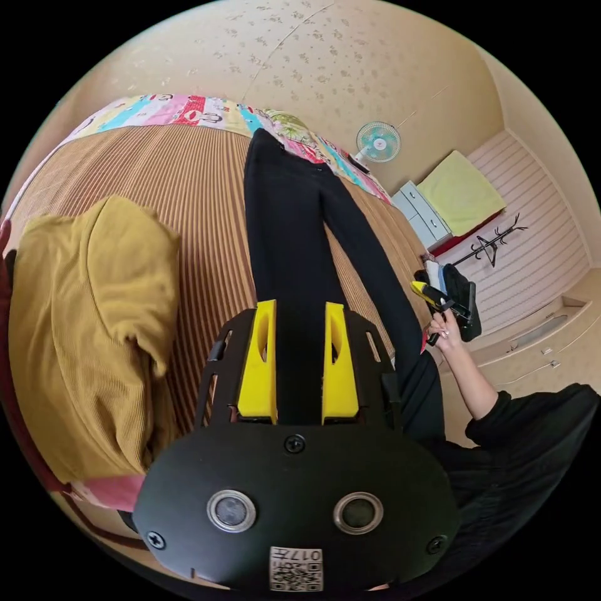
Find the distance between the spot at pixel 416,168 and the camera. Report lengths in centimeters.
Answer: roughly 216.3 centimeters
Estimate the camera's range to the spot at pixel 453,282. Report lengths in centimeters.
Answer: roughly 93.9 centimeters
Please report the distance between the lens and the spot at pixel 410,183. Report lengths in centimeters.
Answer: roughly 242.0 centimeters
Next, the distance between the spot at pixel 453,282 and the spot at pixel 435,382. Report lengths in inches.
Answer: roughly 26.8 inches
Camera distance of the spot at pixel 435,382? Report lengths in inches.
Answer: roughly 29.2 inches
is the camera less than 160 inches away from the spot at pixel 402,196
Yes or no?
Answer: yes
